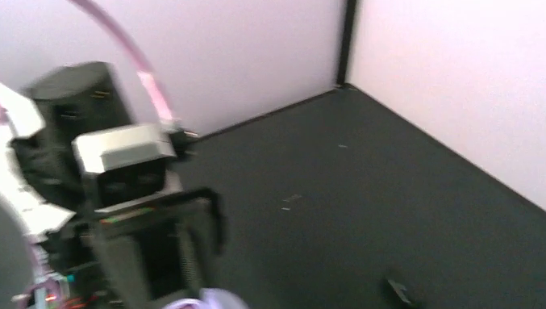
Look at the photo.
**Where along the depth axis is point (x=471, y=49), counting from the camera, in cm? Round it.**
70 centimetres.

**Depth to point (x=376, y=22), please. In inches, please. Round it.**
34 inches.

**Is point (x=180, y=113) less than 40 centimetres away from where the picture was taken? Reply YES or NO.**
NO.

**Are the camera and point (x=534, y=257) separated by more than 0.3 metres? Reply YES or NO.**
YES.

